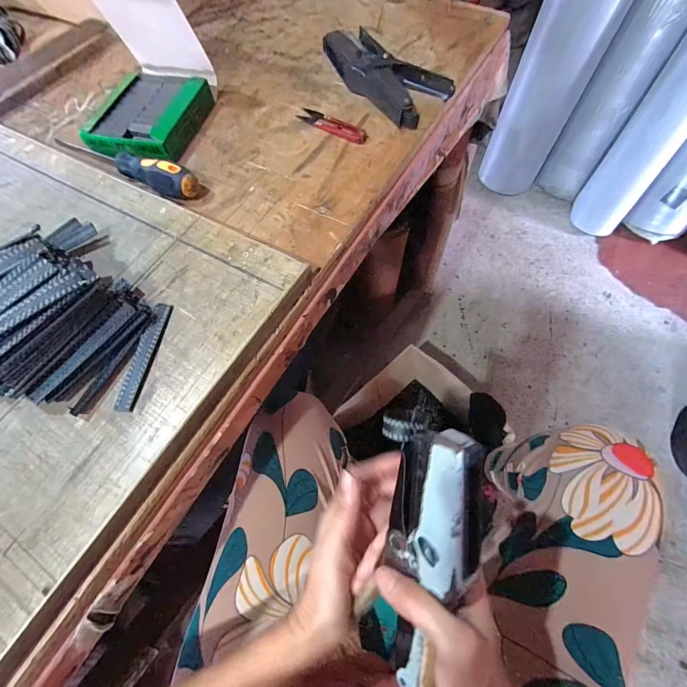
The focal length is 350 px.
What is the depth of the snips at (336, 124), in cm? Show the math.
Edges: (297, 115), (365, 142)
Physical size across the line of sight ≈ 9.0 cm
Size in the image = √((365 − 297)² + (142 − 115)²) = 73 px
Depth = focal length × physical size ÷ size in the image = 350 × 9.0 ÷ 73 = 43.2 cm
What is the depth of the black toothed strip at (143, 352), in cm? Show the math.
Edges: (165, 304), (121, 412)
Physical size across the line of sight ≈ 9.2 cm
Size in the image = √((165 − 121)² + (412 − 304)²) = 117 px
Depth = focal length × physical size ÷ size in the image = 350 × 9.2 ÷ 117 = 27.5 cm
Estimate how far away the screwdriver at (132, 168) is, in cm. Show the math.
Edges: (55, 138), (182, 201)
Physical size across the line of sight ≈ 15.5 cm
Size in the image = √((182 − 55)² + (201 − 138)²) = 142 px
Depth = focal length × physical size ÷ size in the image = 350 × 15.5 ÷ 142 = 38.2 cm
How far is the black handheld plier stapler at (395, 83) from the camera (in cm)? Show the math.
Edges: (329, 32), (447, 100)
Physical size across the line of sight ≈ 17.5 cm
Size in the image = √((447 − 329)² + (100 − 32)²) = 136 px
Depth = focal length × physical size ÷ size in the image = 350 × 17.5 ÷ 136 = 45.0 cm
